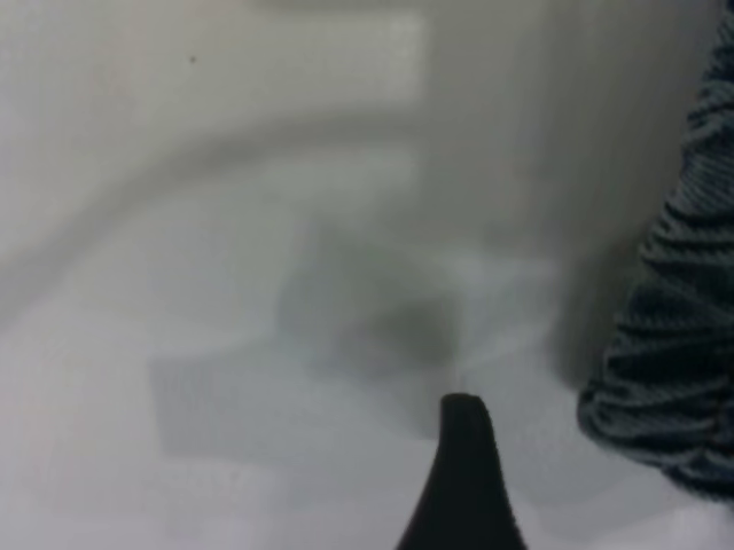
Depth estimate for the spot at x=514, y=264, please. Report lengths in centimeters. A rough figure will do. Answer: In this image, the depth of the spot at x=514, y=264 is roughly 12 cm.
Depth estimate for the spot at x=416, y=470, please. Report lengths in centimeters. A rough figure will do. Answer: In this image, the depth of the spot at x=416, y=470 is roughly 14 cm.
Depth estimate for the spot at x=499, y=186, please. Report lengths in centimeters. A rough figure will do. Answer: In this image, the depth of the spot at x=499, y=186 is roughly 12 cm.
